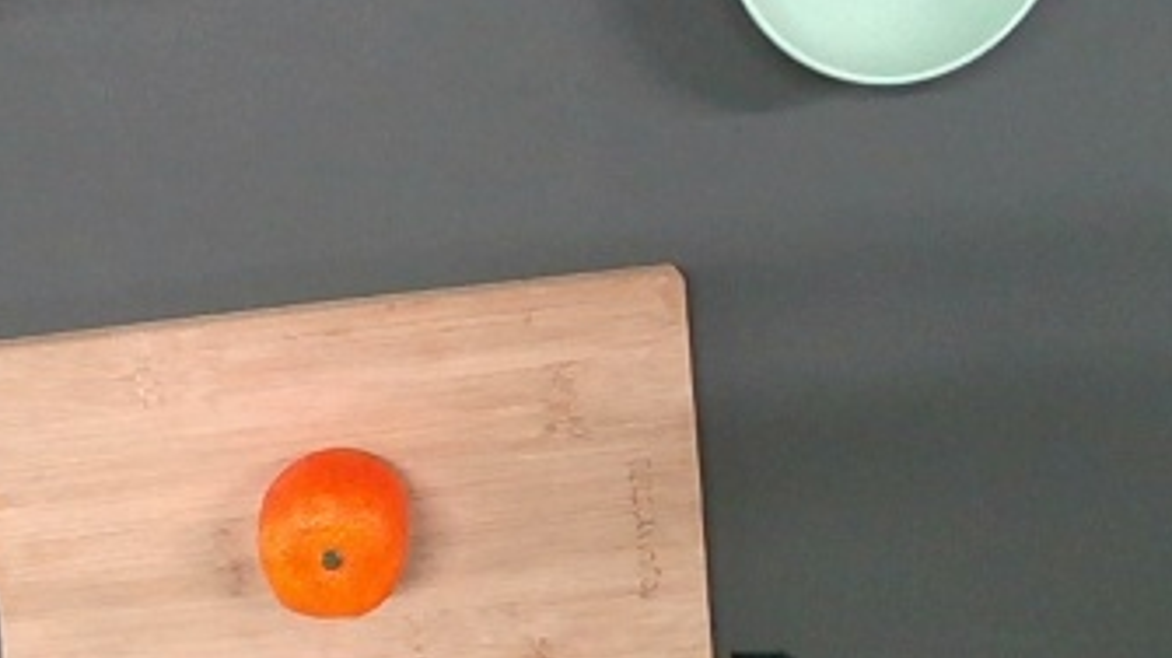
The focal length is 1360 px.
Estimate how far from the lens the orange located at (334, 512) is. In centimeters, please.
about 55.5 cm
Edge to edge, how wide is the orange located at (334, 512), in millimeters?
about 61 mm
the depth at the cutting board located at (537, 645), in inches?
about 24.7 in
